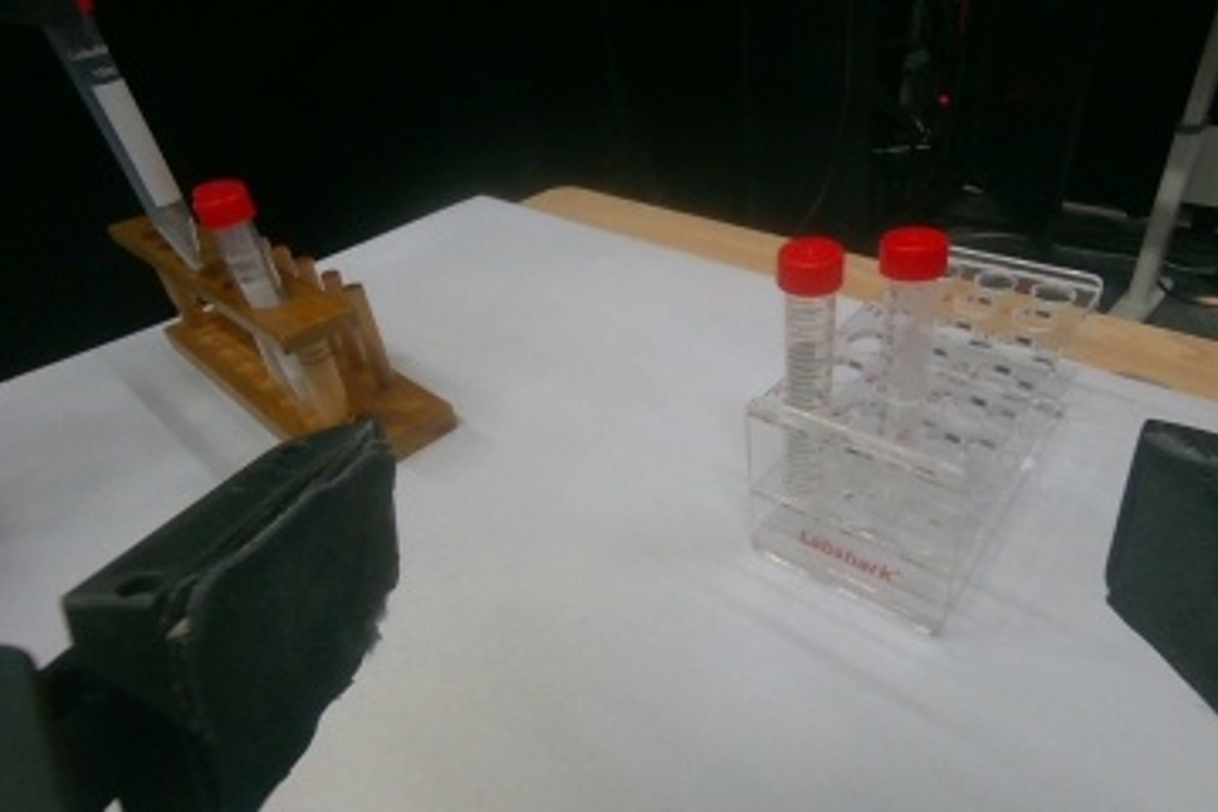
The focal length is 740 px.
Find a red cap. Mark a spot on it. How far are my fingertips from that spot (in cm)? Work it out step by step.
Where the fingertips would meet: pixel (733, 447), depth ≈ 11.2 cm
Red cap: pixel (810, 258), depth ≈ 22.5 cm
Ahead = object depth − fingertip depth = 22.5 − 11.2 = 11.3 cm
Right of the fingertips ≈ 3.2 cm
Down from the fingertips ≈ -5.1 cm
Total distance = √(ahead² + right² + down²) = √(11.3² + 3.2² + (-5.1)²) = 12.8 cm
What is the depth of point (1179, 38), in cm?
171.1
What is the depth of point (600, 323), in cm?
46.6
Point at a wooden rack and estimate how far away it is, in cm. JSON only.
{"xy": [319, 323], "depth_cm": 31.1}
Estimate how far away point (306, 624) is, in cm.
6.9
